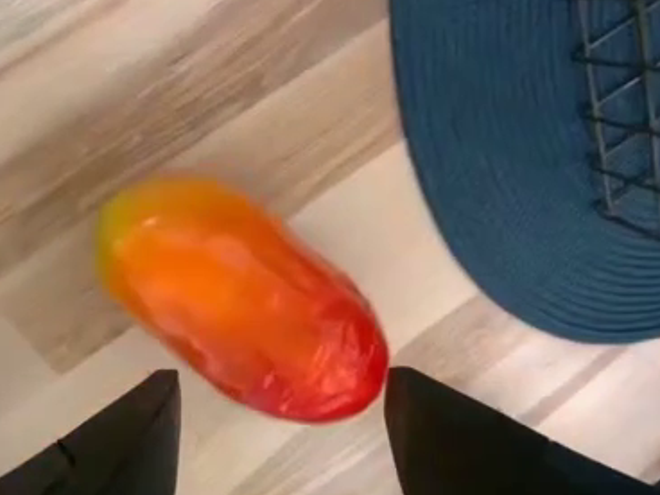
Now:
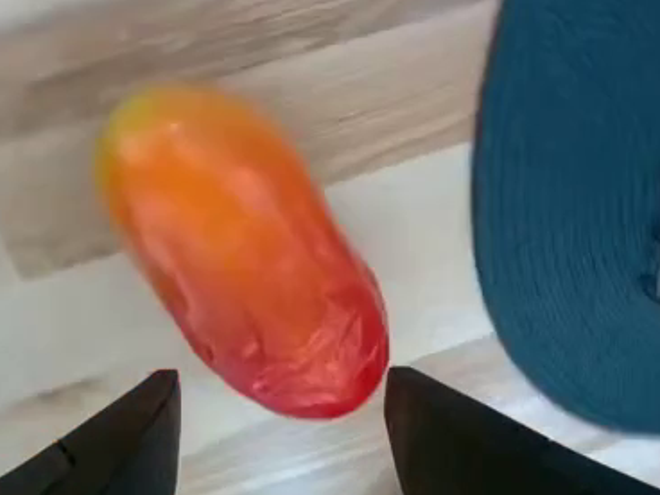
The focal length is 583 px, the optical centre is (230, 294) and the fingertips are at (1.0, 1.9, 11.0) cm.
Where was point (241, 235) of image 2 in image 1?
[231, 290]
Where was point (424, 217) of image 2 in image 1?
[383, 213]
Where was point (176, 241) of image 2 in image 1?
[181, 310]
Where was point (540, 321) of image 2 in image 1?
[516, 268]
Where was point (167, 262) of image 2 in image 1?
[179, 330]
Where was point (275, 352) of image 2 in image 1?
[289, 376]
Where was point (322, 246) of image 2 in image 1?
[300, 275]
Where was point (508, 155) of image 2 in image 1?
[439, 138]
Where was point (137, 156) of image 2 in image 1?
[128, 253]
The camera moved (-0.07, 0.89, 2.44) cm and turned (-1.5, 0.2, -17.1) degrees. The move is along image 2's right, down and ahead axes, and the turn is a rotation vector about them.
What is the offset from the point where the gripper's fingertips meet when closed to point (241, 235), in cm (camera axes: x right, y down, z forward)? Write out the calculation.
Same point in image 1: (231, 290)
Lens distortion: small
Corrected for the turn = (231, 290) rotated by (1.5, -0.2, 17.1) degrees = (232, 275)
Shift in y = 275 - 235 = 40 px
Pixels from centre = 275 - 294 = -19 px
Depth = (focal length * move down - pixels from centre * move ahead) / shift = (583 * 0.89 - (-19) * 2.44) / 40 = (518.87 - (-46.36)) / 40 = 565.23 / 40 = 14.1 cm
Right of the camera = (x - centre x) * depth / focal length = (241 - 230) * 14.1 / 583 = 0.3 cm
Down from the camera = (y - centre y) * depth / focal length = (235 - 294) * 14.1 / 583 = -1.4 cm
Offset = (right, down, depth) - fingertips = (0.3, -1.4, 14.1) - (1.0, 1.9, 11.0) = (-0.7, -3.3, 3.1) cm
Is that point where the fingertips would close? no
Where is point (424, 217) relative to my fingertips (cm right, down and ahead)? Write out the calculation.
Same point in image 1: (383, 213)
Lens distortion: small
Corrected for the turn = (383, 213) rotated by (1.5, -0.2, 17.1) degrees = (401, 246)
Shift in y = 246 - 217 = 29 px
Pixels from centre = 246 - 294 = -48 px
Depth = (focal length * move down - pixels from centre * move ahead) / shift = (583 * 0.89 - (-48) * 2.44) / 29 = (518.87 - (-117.12)) / 29 = 635.99 / 29 = 21.9 cm
Right of the camera = (x - centre x) * depth / focal length = (424 - 230) * 21.9 / 583 = 7.3 cm
Down from the camera = (y - centre y) * depth / focal length = (217 - 294) * 21.9 / 583 = -2.9 cm
Offset = (right, down, depth) - fingertips = (7.3, -2.9, 21.9) - (1.0, 1.9, 11.0) = (6.3, -4.8, 10.9) cm
Is that point where the fingertips would close? no
